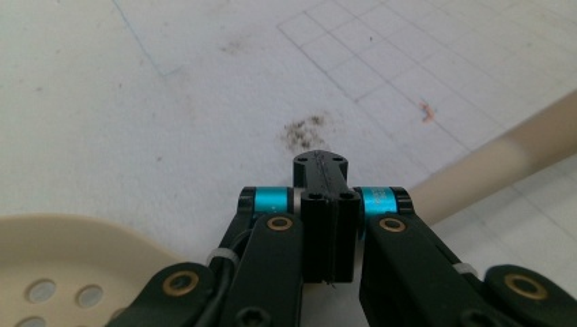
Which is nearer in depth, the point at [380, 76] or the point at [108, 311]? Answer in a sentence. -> The point at [108, 311] is in front.
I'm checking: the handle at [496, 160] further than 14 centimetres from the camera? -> no
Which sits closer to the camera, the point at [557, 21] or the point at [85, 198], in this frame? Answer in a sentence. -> The point at [85, 198] is closer.
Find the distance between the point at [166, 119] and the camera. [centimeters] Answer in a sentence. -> The depth is 14.6 centimetres.
